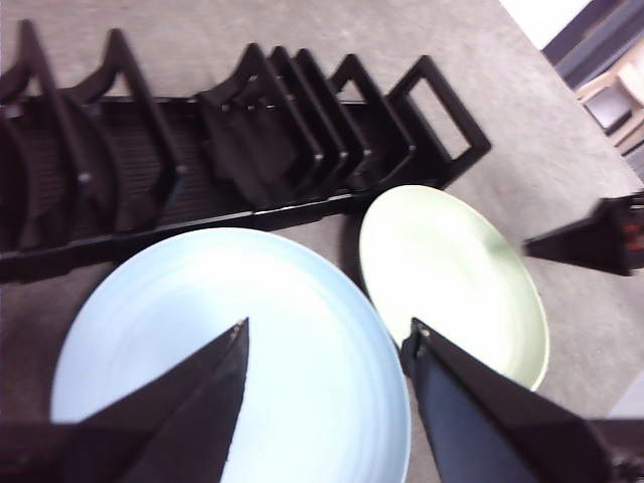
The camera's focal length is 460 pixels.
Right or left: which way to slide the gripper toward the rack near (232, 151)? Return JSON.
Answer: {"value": "left"}
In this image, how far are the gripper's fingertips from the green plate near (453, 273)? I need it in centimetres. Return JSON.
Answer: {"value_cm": 32.6}
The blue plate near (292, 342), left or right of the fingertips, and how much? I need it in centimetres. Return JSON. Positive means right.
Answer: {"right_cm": -2.6}
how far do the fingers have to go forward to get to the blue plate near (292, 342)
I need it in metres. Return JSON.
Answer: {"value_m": 0.160}
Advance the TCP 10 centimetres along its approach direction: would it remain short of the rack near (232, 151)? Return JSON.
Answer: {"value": true}
